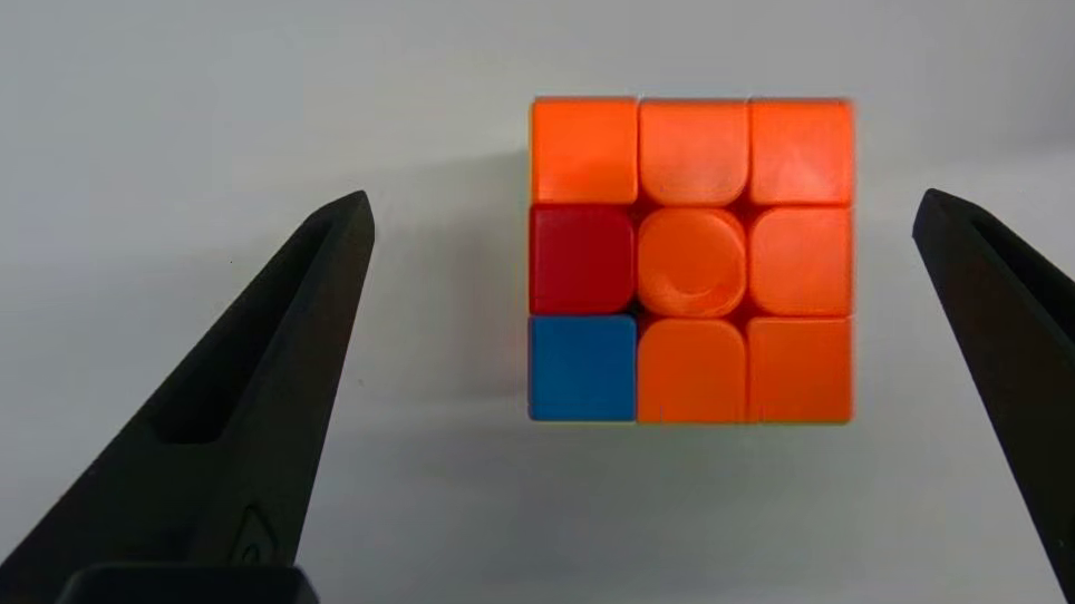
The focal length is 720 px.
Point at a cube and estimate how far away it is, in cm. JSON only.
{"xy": [691, 257], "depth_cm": 10.7}
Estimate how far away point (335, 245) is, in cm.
10.3
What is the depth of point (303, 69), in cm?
18.8
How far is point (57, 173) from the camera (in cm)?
18.7
